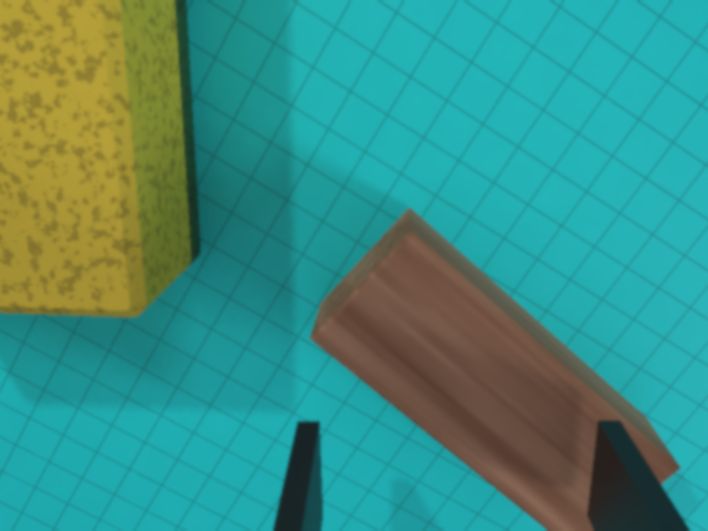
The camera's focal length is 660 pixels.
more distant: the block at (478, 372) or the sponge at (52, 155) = block
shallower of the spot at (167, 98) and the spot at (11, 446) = spot at (167, 98)
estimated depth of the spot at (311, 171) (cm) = 14
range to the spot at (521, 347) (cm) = 12
